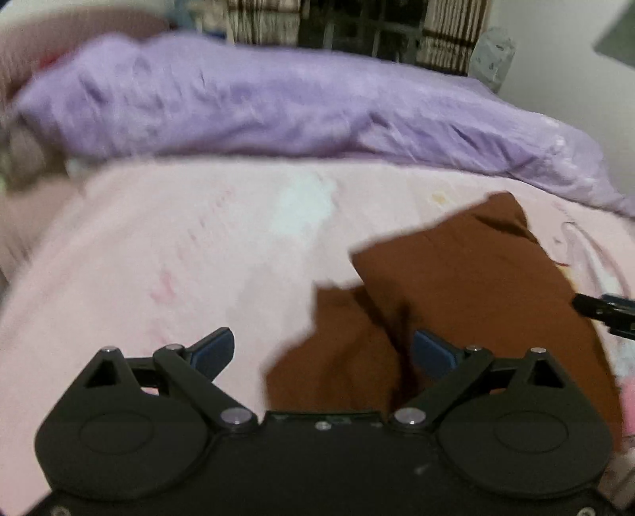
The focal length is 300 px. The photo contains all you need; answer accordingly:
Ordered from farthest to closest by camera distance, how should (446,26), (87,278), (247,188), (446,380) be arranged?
(446,26) > (247,188) > (87,278) > (446,380)

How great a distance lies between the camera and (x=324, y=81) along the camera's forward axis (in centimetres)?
68.5

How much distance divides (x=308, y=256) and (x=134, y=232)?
23.8 centimetres

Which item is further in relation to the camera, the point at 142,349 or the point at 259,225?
the point at 259,225

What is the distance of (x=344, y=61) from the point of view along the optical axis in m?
1.212

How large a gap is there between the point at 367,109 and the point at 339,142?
0.106 metres

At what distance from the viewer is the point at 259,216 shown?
1.273ft

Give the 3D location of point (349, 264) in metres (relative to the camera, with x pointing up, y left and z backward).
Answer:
(-0.006, -0.025, -0.343)

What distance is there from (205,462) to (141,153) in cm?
61.5

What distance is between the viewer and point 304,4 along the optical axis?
2298mm

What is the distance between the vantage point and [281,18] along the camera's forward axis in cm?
169.0

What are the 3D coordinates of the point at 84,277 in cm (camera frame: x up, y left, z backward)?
(-2.2, 29.6, -27.7)

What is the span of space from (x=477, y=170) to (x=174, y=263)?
591mm

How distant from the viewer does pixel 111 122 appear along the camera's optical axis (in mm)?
470

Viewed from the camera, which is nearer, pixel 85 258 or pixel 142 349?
pixel 142 349

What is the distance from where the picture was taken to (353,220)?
40.1 centimetres

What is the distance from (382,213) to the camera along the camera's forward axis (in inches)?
16.49
